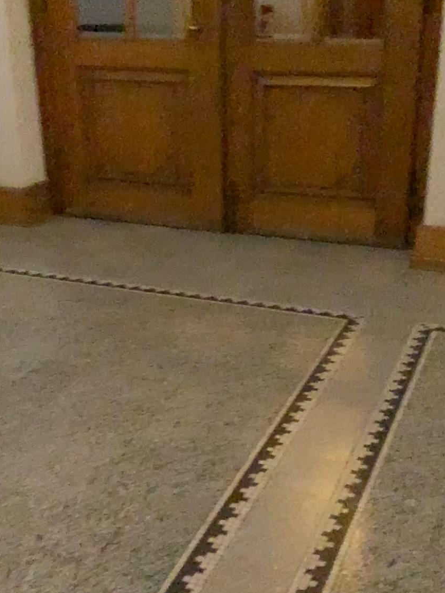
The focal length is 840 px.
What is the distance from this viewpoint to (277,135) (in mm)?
4573

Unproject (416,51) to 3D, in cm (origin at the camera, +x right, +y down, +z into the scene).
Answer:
(96, -121, 417)

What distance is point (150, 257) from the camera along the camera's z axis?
4.46 meters

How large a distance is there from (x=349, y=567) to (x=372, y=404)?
88 cm

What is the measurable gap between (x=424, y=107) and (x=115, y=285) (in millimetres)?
1793

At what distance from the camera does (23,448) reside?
268 centimetres

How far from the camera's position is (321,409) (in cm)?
291

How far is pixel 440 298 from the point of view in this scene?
388 centimetres

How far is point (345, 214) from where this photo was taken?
4590 millimetres

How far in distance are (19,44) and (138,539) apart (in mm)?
3508

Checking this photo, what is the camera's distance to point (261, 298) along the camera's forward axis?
390 centimetres

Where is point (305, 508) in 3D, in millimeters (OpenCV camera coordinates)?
(236, 602, 2374)

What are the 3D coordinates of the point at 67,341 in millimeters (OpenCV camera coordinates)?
(-641, 187, 3459)

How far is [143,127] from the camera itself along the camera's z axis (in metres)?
4.86

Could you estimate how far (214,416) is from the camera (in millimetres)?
2867
